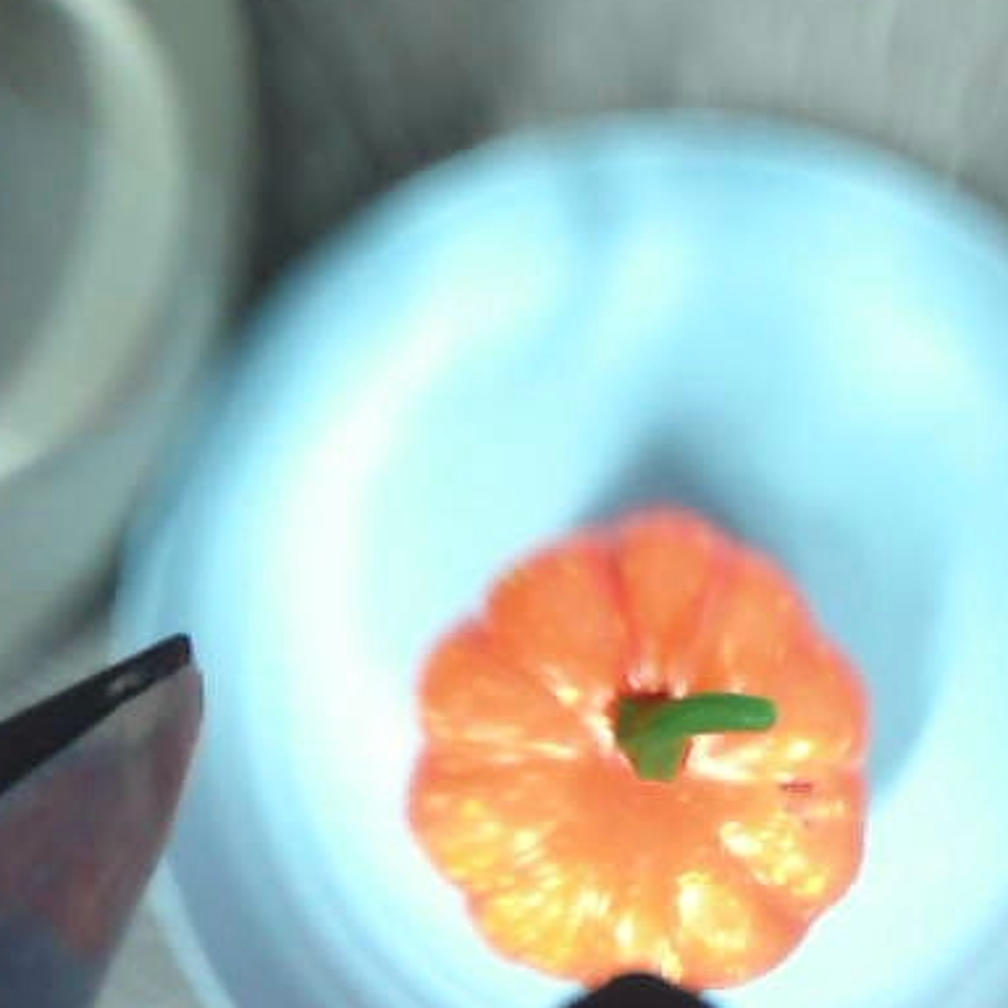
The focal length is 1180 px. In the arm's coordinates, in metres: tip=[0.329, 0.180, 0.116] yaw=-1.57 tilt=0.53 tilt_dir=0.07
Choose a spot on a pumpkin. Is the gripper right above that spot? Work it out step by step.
Pumpkin: at (641, 786)
Spot straight below the gripper: (629, 656)
Error right in the image ≈ 0.003 m
Error up in the image ≈ -0.020 m
Image right, in the arm's axes = (cos(yaw), sin(yaw)) = (cos(-1.57), sin(-1.57)) = (0.001, -1.000)
Image up, in the arm's axes = (-sin(yaw), cos(yaw)) = (1.000, 0.001)
Move = error right × image right + error up × image up = 0.003 × (0.001, -1.000) + (-0.020) × (1.000, 0.001) = (-0.020, -0.003) m
Target = tip + move = (0.329, 0.180) + (-0.020, -0.003) = (0.309, 0.177) m
Length of the move = √((-0.020)² + (-0.003)²) = 0.02022 m
Lined up (within 0.02 m)? 0.02022 ≥ 0.02, so no
